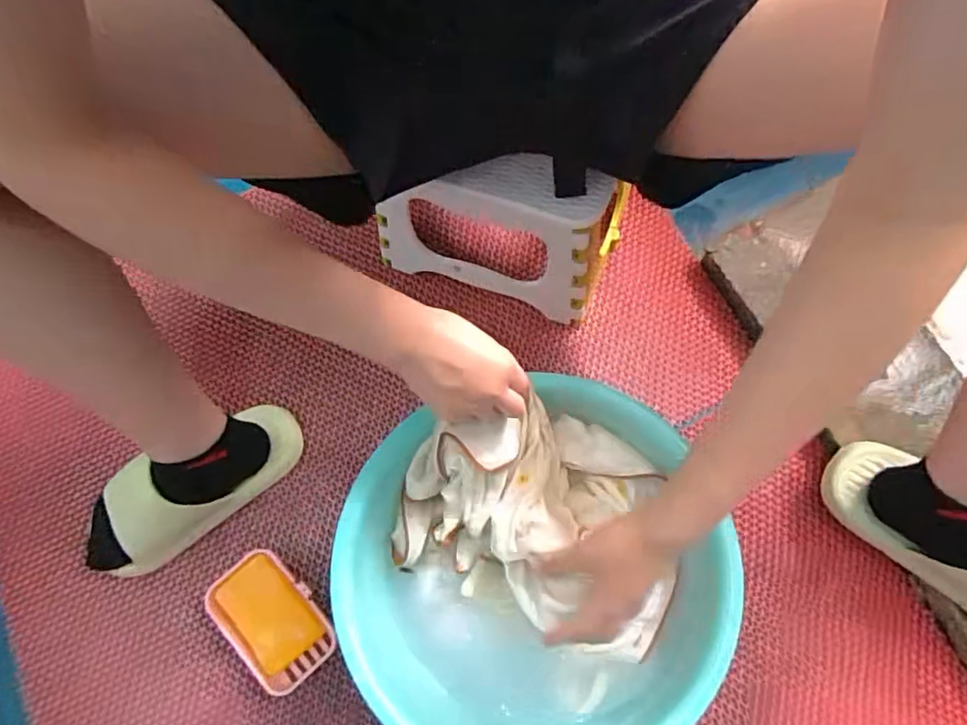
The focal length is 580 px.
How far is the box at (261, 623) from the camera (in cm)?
58.5
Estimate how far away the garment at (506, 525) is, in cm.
50.4
